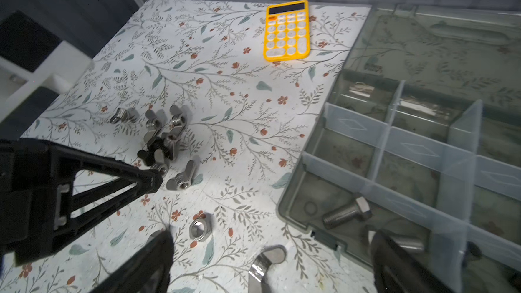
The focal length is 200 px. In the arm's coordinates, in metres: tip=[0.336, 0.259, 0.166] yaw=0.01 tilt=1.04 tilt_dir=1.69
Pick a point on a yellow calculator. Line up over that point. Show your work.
Yellow calculator: at (287, 28)
Going straight down, the gripper lands at: (295, 252)
Offset right in the image ~ 0.010 m (measured parallel to the ground, though from here the point appears left of the landing spot)
Offset up in the image ~ 0.349 m
Image right, in the arm's axes = (cos(yaw), sin(yaw)) = (cos(0.01), sin(0.01)) = (1.000, 0.010)
Image up, in the arm's axes = (-sin(yaw), cos(yaw)) = (-0.010, 1.000)
Move = offset right * image right + offset up * image up = 0.010 * (1.000, 0.010) + 0.349 * (-0.010, 1.000) = (0.007, 0.349) m
New position = tip + move = (0.336, 0.259) + (0.007, 0.349) = (0.343, 0.608) m
Length of the move = sqrt(0.007**2 + 0.349**2) = 0.349 m
Lined up already (within 0.02 m)? 0.349 >= 0.02, so no
